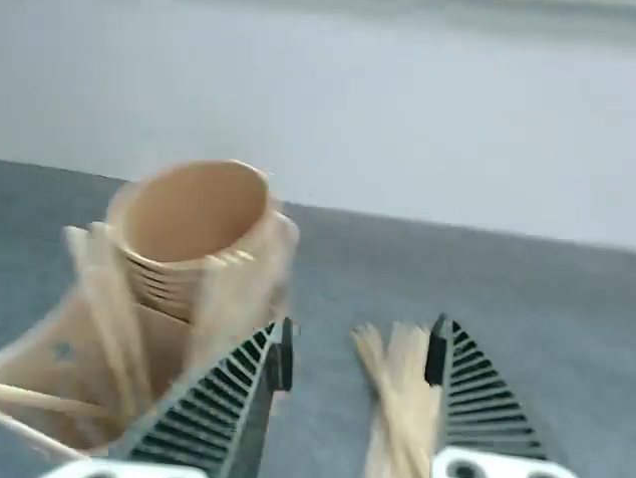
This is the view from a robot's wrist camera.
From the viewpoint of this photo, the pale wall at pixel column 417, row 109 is 419 millimeters away.
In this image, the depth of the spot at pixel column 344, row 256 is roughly 445 millimeters.
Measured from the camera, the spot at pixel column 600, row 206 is 442 millimeters away.
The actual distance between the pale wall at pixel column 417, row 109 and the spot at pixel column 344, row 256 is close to 155 millimeters.
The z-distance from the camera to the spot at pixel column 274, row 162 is 490 millimeters.
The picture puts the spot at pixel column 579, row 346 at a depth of 378 millimeters.
